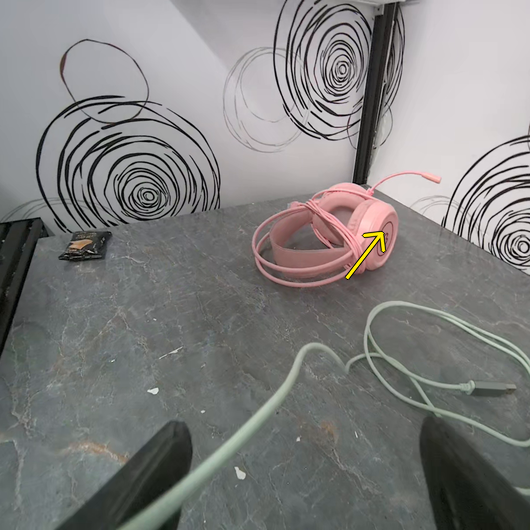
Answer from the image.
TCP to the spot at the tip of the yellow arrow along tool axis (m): 0.35
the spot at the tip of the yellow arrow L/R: right
